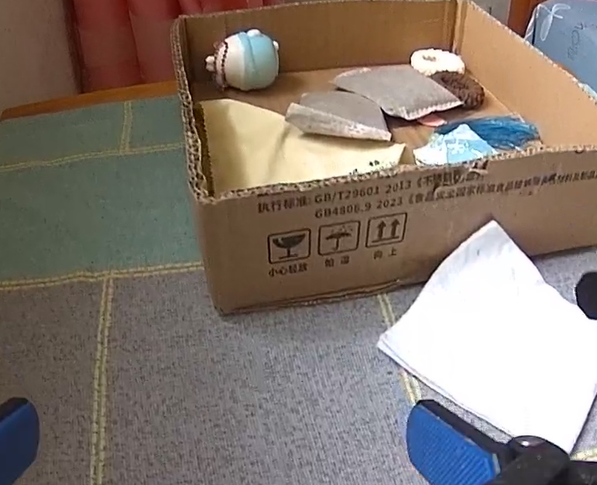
[request] Find out if pixel (39,171) is farther than 0.9 meters from the camera
Write 1 for yes and 0 for no.
[reply] 0
[request] Find out if pixel (477,167) is farther than 0.6 meters from the camera
Write 1 for yes and 0 for no.
[reply] 0
[request] Find out if pixel (540,40) is farther than 0.8 meters from the camera
Write 1 for yes and 0 for no.
[reply] 1
[request] Find out if pixel (107,306) is farther than 0.6 meters from the camera
Write 1 for yes and 0 for no.
[reply] 0
[request] Find out if pixel (401,408) is farther than 0.3 meters from the camera
Write 1 for yes and 0 for no.
[reply] 0
[request] Find out if pixel (120,193) is farther than 0.8 meters from the camera
Write 1 for yes and 0 for no.
[reply] 0
[request] At what distance from the camera does pixel (217,294) appear, in m?
[reply] 0.280
